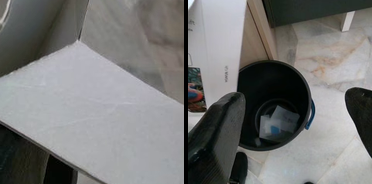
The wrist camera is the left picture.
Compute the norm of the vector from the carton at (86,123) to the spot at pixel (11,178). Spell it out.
One inch.
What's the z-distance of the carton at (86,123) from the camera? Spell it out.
Three inches.
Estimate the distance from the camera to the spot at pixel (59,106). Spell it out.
Three inches.
